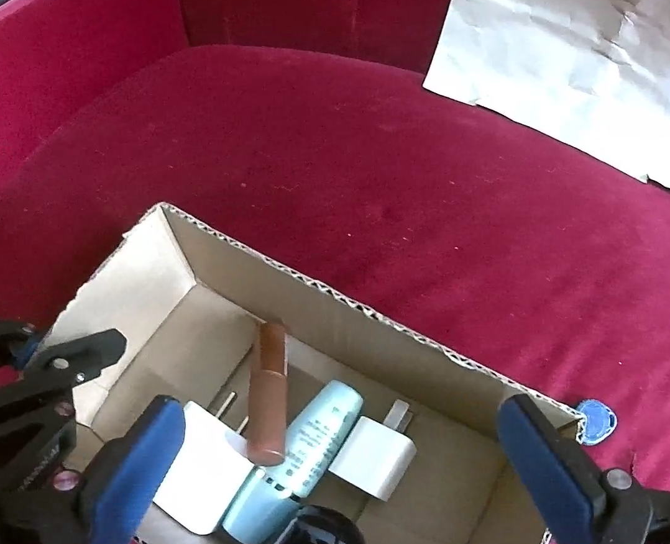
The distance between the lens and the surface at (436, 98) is 334 millimetres.
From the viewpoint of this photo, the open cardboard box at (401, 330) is 138 millimetres away.
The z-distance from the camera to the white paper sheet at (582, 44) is 268 millimetres.
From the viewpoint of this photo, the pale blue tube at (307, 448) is 149 millimetres away.
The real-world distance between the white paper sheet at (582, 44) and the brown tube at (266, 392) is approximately 407 millimetres.
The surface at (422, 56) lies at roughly 372 millimetres from the camera.
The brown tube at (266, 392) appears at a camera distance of 153 millimetres.
